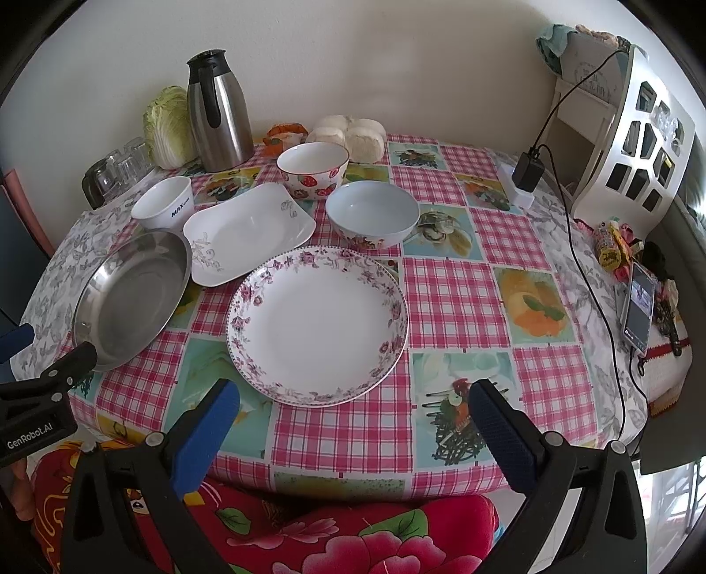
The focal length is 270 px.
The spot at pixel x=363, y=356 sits 10.0 in from the camera.
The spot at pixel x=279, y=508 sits 7.4 in from the camera.
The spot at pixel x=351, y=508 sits 6.8 in from the camera.
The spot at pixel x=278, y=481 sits 7.5 in from the camera.
